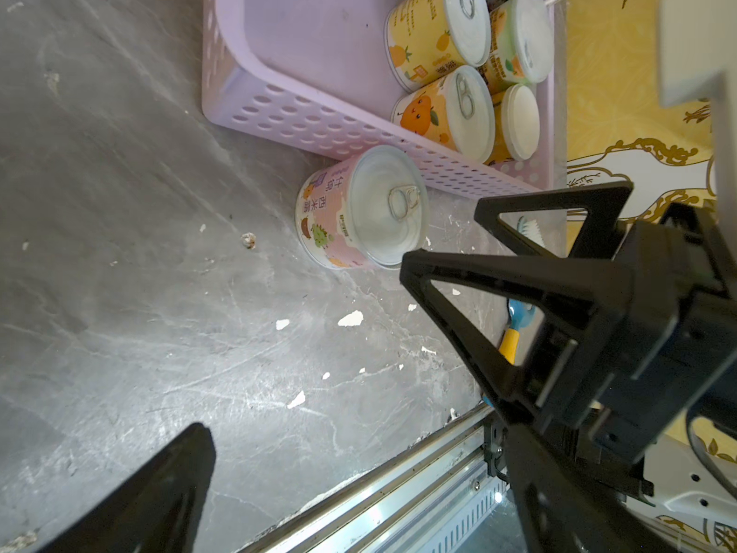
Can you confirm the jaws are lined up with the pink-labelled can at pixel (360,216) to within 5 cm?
yes
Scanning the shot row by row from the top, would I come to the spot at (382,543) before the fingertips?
no
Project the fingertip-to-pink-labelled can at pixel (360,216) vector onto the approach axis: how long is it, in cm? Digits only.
11.8
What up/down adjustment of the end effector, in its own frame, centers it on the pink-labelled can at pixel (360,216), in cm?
up: 2.8
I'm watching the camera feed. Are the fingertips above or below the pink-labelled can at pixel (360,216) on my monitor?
below
